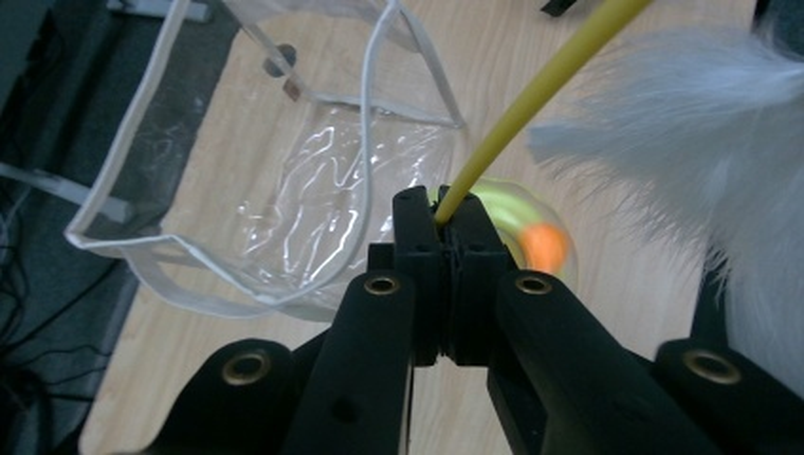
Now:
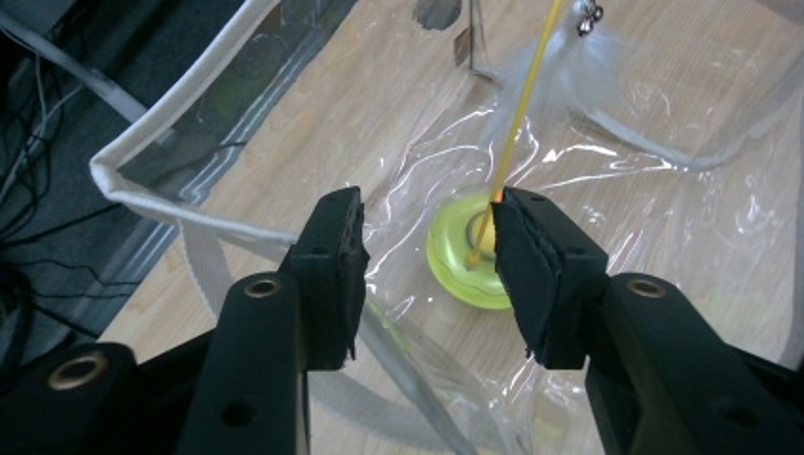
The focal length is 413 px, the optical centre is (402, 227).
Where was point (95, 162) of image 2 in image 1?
[67, 232]
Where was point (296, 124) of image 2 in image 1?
[203, 172]
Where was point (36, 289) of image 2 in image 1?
[47, 379]
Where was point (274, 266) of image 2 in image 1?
[214, 275]
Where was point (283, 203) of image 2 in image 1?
[209, 231]
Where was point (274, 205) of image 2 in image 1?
[203, 234]
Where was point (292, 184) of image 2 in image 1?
[212, 216]
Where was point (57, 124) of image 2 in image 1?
[18, 228]
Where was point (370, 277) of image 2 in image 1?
[279, 261]
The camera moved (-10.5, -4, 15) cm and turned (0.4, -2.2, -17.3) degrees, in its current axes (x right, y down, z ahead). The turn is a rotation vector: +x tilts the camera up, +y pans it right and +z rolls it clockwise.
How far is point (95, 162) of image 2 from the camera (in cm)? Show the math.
In image 1: (67, 232)
Lens distortion: small
Without the rotation = (67, 232) rotated by (-0.4, 2.2, 17.3) degrees = (105, 140)
Parallax in y = 140 - 162 = -22 px
Pixels from centre = 140 - 227 = -87 px
Depth = (focal length · move down - pixels from centre · move ahead) / parallax = (413 · (-4) - (-87) · 15) / (-22) = (-1652 - (-1305)) / (-22) = -347 / (-22) = 15.8 cm
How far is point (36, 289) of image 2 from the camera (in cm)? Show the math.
In image 1: (47, 379)
Lens distortion: small
Without the rotation = (47, 379) rotated by (-0.4, 2.2, 17.3) degrees = (45, 270)
Parallax in y = 270 - 289 = -19 px
Pixels from centre = 270 - 227 = 43 px
Depth = (focal length · move down - pixels from centre · move ahead) / parallax = (413 · (-4) - 43 · 15) / (-19) = (-1652 - 645) / (-19) = -2297 / (-19) = 120.9 cm
